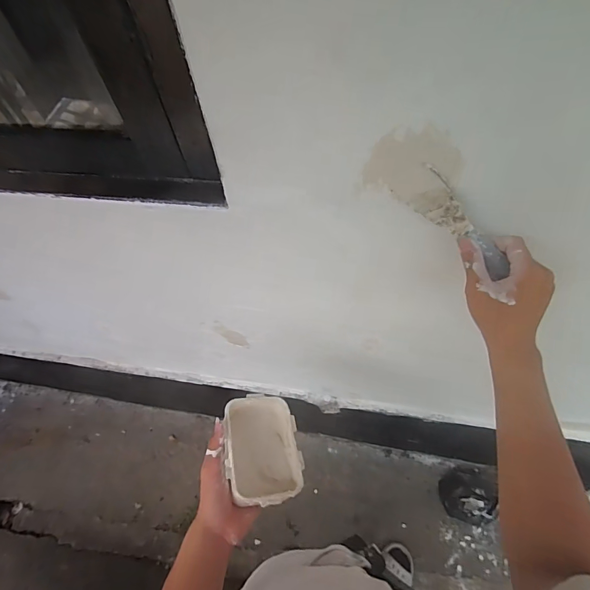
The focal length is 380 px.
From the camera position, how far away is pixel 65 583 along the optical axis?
123.7 centimetres

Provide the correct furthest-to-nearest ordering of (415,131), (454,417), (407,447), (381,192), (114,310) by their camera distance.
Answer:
(407,447) → (114,310) → (454,417) → (381,192) → (415,131)

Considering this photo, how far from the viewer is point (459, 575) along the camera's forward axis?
1224 mm

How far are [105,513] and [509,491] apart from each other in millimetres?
1469

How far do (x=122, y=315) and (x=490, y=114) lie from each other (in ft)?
4.56

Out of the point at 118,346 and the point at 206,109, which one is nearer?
the point at 206,109

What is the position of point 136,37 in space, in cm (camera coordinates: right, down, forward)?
(-14.3, -23.4, 34.6)

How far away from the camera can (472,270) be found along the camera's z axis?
0.43m

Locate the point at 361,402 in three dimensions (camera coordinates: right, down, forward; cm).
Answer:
(19.1, 30.7, 108.9)

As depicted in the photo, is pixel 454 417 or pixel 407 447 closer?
pixel 454 417

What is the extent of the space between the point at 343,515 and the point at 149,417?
847mm

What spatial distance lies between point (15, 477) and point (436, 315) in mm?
1627

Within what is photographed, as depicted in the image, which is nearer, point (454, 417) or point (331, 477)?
point (454, 417)

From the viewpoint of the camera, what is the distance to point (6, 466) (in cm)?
146.5

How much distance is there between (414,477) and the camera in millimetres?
1403

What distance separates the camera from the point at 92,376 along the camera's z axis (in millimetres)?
1547

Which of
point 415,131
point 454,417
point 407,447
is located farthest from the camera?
point 407,447

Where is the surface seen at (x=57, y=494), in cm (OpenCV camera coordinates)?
(-89.0, 74.7, 143.1)

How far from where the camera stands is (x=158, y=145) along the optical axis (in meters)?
0.45

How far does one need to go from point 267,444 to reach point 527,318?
38.5cm

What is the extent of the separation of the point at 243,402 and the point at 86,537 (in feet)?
3.98

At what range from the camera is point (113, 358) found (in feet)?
4.03

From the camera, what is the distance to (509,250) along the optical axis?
16.68 inches
